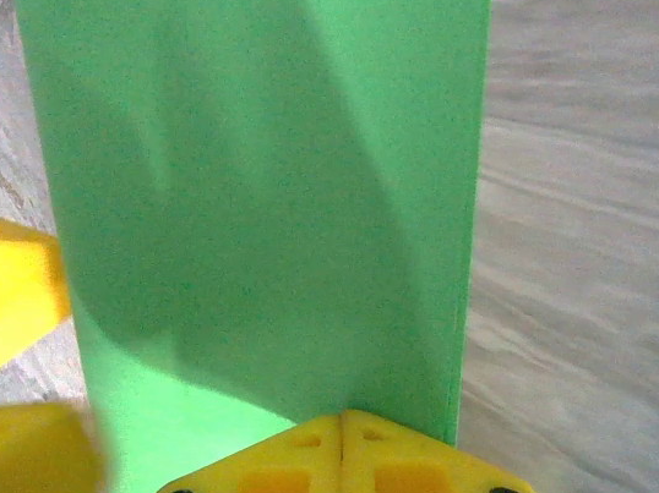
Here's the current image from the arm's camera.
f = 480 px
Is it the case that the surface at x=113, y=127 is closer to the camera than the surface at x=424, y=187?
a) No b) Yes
a
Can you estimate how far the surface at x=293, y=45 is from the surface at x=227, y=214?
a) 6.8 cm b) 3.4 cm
b
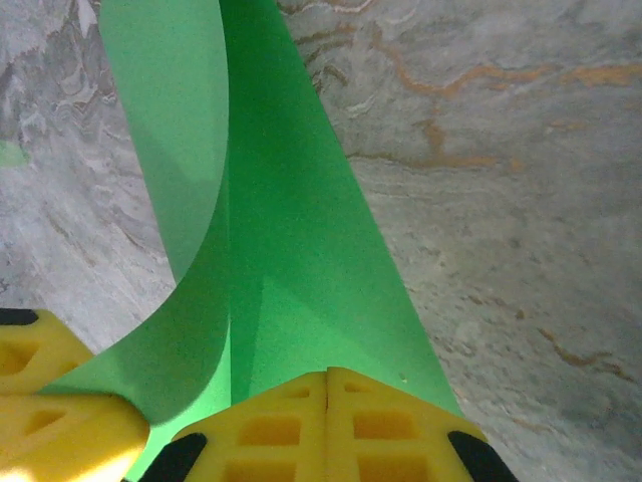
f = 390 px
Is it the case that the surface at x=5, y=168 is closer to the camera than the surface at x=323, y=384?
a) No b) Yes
a
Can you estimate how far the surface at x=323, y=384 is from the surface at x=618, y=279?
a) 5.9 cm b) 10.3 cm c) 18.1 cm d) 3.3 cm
a
